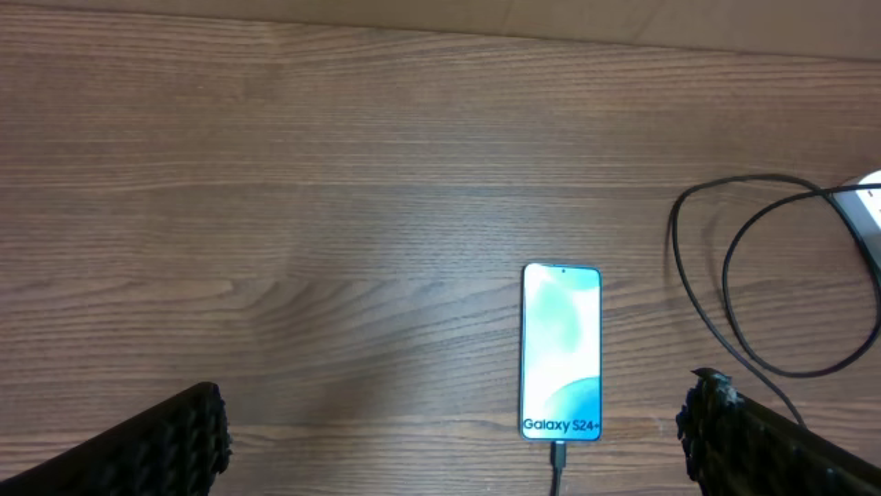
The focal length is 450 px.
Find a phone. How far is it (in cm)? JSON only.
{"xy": [560, 356], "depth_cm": 41.0}
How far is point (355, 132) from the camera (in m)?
0.429
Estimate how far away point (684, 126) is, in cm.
47.4
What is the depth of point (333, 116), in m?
0.429
